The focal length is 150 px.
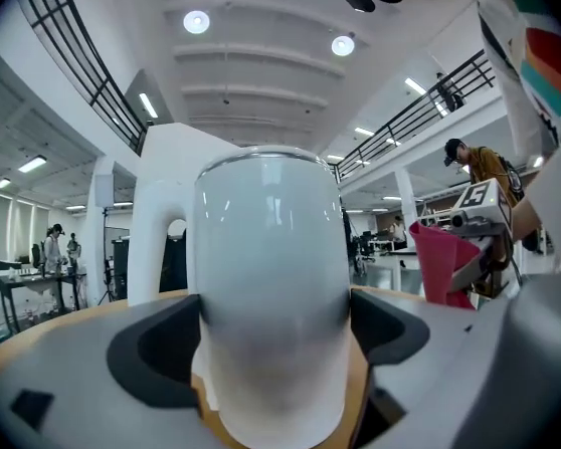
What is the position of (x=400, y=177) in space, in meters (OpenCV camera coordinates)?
(3.001, -1.160, 3.136)

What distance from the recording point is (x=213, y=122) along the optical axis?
5.671m

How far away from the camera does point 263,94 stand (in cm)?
465.1

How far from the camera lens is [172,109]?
3.660m

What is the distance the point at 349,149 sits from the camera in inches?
298.97

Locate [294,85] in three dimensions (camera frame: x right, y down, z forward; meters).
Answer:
(0.534, -5.158, 4.435)

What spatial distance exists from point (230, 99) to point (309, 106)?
325.6 centimetres

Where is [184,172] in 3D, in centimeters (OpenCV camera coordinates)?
(-202.8, -110.2, 278.6)

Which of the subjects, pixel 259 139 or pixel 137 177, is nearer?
pixel 137 177

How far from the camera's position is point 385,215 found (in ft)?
28.604

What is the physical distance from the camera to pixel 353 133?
6.221 meters

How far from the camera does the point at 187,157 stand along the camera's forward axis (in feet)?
9.303

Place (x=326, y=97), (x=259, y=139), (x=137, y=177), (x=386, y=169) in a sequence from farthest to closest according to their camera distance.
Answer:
1. (x=259, y=139)
2. (x=326, y=97)
3. (x=386, y=169)
4. (x=137, y=177)

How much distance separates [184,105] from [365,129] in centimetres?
782.3

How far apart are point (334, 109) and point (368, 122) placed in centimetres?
162.2

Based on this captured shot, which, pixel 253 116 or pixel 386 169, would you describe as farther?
pixel 253 116

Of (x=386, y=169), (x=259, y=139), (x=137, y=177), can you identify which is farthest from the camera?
(x=259, y=139)

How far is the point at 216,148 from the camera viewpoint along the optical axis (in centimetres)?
304.7

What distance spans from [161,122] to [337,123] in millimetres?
6949

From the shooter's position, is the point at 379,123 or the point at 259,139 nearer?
the point at 379,123

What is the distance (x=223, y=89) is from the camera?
13.760 ft

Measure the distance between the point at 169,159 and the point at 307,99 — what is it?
5.545m

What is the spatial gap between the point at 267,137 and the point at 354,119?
4.313 meters
